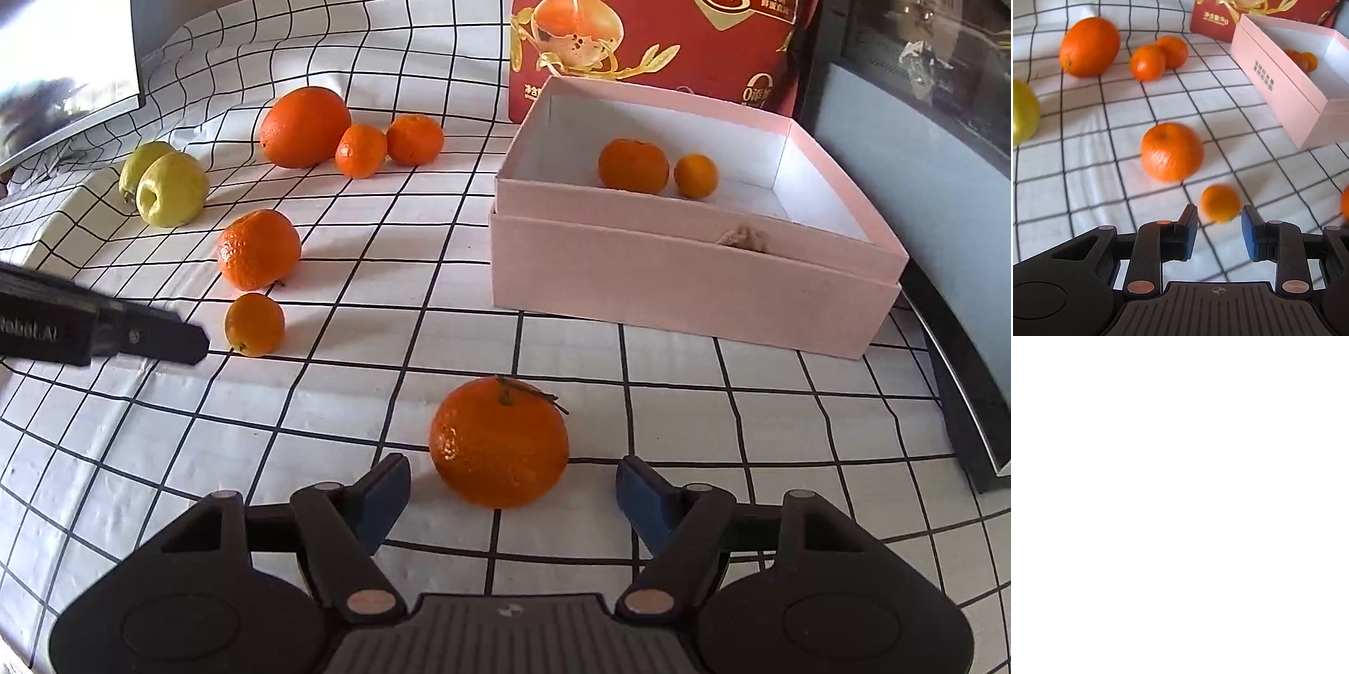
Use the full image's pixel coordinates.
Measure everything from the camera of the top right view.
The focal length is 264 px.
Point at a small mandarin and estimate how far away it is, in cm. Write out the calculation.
Pixel: (1221, 203)
Endpoints: (1199, 203), (1241, 203)
Size in pixels = 1241 - 1199 = 42 px
True size ~ 3.1 cm
Distance from the camera = focal length * true size / size in pixels = 264 * 3.1 / 42 = 19.5 cm
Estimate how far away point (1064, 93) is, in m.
0.26
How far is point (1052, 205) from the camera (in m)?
0.17
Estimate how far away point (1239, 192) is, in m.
0.22
